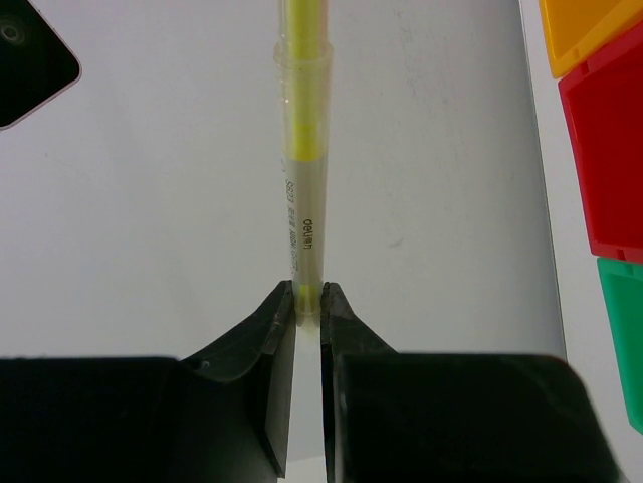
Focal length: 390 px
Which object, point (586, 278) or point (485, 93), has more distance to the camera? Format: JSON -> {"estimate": "point (485, 93)"}
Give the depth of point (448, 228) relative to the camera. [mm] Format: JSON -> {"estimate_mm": 597}
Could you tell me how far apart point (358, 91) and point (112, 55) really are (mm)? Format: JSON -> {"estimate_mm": 344}
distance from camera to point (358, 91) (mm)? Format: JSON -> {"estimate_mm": 553}
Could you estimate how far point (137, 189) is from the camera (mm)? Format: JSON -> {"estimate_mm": 582}
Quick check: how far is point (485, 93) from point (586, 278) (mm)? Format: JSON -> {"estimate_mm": 274}
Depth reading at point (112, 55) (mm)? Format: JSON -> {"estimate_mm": 535}
